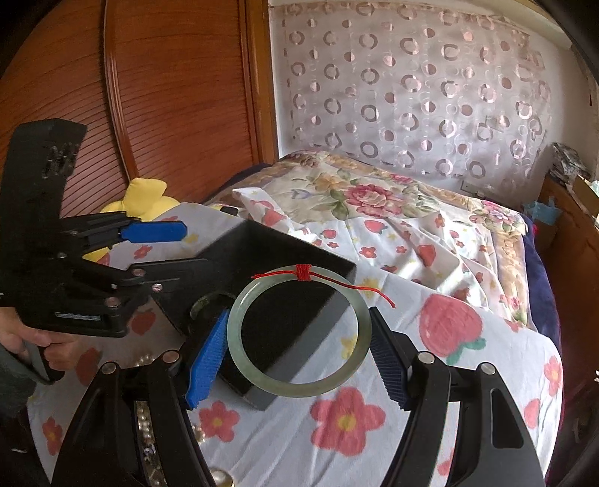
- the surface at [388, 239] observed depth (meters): 0.708
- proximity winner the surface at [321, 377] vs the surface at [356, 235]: surface at [321, 377]
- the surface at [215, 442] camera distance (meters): 0.123
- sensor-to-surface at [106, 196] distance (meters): 0.606
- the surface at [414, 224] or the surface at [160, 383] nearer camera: surface at [160, 383]
